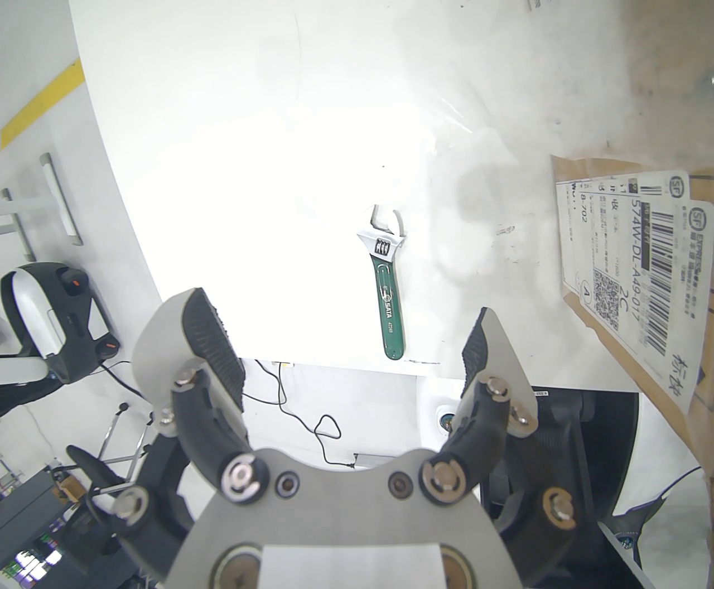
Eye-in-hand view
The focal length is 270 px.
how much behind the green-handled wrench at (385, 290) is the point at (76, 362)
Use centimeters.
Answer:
116.0 cm.
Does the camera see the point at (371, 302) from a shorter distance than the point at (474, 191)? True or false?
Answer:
False.
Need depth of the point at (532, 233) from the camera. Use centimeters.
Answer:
20.2 cm.
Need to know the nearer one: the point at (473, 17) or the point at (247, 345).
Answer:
The point at (473, 17).
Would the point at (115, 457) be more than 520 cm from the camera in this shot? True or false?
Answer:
False.
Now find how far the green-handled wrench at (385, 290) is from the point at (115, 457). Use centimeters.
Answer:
315.0 cm.
